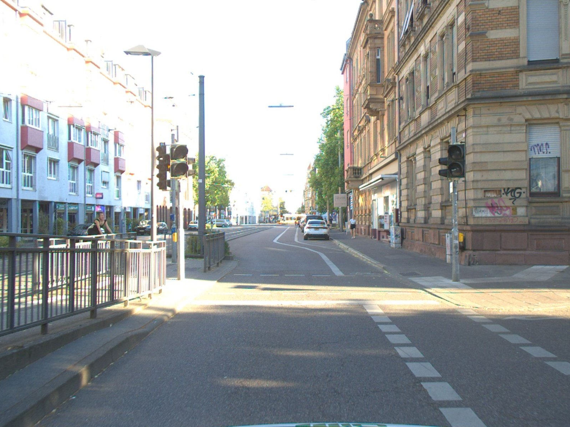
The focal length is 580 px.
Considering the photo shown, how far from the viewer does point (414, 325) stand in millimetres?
7885

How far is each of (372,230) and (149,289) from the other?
101 feet

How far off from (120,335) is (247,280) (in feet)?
24.0

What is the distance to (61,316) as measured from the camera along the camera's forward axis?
6.25 meters

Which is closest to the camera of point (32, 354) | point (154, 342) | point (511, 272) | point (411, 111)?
point (32, 354)

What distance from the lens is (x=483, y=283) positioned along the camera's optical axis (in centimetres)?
1256

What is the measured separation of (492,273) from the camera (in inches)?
569

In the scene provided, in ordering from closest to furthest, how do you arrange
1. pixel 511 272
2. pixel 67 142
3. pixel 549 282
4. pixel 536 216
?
pixel 549 282 → pixel 511 272 → pixel 536 216 → pixel 67 142

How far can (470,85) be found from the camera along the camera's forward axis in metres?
17.3

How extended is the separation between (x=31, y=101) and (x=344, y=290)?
123 ft

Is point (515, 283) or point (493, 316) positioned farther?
point (515, 283)

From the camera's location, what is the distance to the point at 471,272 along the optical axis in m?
14.8

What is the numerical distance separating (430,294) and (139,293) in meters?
5.53

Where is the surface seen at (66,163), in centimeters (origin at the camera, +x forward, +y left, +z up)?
(4981, 1854, 402)

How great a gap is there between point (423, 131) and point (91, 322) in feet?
58.9

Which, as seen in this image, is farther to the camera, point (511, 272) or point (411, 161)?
point (411, 161)

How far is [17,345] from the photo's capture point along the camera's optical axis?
5.26 meters

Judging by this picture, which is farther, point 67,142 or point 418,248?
point 67,142

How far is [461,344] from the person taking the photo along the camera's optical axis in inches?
265

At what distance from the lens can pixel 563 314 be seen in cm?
854

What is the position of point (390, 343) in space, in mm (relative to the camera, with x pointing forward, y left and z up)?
(6699, -1232, -1453)

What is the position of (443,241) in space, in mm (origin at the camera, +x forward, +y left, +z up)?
(20542, -5722, -947)

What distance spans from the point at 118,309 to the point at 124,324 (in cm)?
84
